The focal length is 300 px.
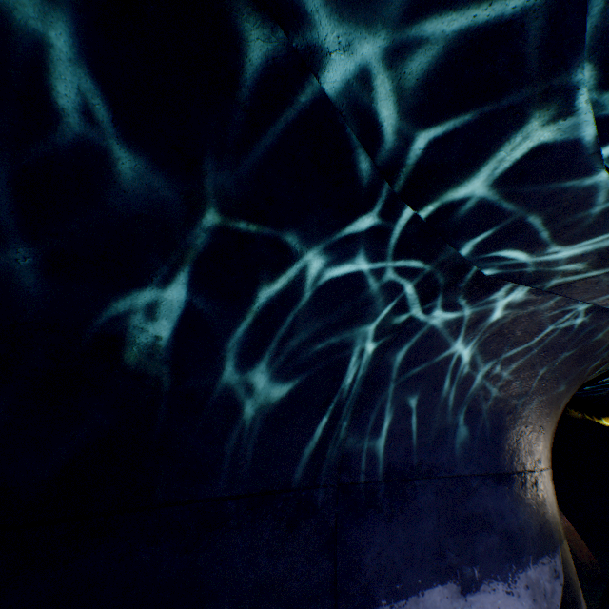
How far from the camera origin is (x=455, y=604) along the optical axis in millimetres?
3029

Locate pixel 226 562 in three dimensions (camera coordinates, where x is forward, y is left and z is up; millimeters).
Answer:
(2074, 528, -1760)

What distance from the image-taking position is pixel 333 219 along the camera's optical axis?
5.91ft

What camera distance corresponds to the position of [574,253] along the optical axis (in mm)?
2164

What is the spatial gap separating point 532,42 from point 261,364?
2080mm

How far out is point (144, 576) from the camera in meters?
1.74

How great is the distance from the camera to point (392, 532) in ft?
9.82

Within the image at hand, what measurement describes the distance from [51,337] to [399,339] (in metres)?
2.54

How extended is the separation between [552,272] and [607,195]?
2.80 feet

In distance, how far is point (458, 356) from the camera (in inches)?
129

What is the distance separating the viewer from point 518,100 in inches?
47.3

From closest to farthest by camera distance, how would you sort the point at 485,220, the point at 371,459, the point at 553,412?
the point at 485,220
the point at 371,459
the point at 553,412

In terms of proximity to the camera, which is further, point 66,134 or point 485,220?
point 485,220

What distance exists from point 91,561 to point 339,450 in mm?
1946

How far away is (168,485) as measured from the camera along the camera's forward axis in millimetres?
1902

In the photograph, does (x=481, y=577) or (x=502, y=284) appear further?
(x=481, y=577)

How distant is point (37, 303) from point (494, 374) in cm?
416

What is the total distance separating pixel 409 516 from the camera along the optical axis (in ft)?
10.3

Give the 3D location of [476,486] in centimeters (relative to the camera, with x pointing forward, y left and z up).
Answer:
(358, -202, -214)

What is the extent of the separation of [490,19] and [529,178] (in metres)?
0.84

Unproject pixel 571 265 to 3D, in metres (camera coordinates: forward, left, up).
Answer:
(2.31, -2.03, 0.29)

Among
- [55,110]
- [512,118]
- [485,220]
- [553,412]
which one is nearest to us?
[55,110]

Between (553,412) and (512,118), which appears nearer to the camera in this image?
(512,118)
